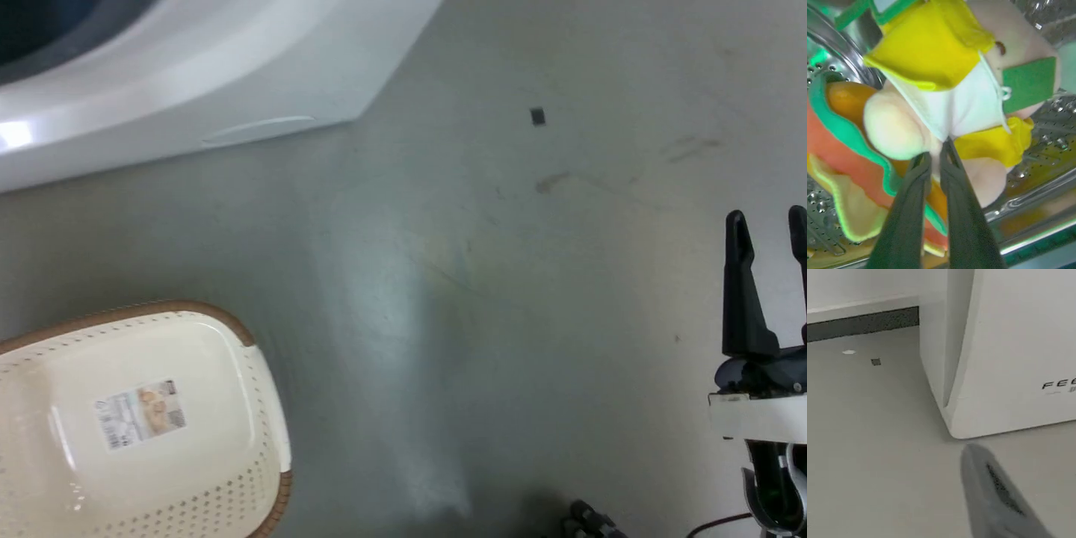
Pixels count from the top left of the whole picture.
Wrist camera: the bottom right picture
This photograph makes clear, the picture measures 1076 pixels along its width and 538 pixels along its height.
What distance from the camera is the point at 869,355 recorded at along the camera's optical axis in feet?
2.669

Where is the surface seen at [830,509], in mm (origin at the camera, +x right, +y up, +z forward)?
(-148, -144, 556)

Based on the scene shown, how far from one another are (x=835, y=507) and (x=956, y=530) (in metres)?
0.165

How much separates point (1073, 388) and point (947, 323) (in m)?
0.199

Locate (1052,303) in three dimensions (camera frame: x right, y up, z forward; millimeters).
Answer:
(116, 107, 490)

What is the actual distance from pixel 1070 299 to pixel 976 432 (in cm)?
22.3

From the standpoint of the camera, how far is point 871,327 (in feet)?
2.820

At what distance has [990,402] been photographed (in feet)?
1.932

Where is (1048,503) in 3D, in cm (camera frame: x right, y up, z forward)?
(13.8, -13.1, 57.8)

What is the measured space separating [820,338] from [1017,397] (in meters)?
0.449

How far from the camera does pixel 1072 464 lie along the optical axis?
62.6cm

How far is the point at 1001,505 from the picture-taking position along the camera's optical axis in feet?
0.308

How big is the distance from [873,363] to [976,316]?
36.1cm

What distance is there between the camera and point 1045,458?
2.081 feet

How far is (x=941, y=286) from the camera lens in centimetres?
51.8

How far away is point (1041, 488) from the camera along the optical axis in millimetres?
595

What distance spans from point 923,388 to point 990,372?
0.221m

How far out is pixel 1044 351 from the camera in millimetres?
539
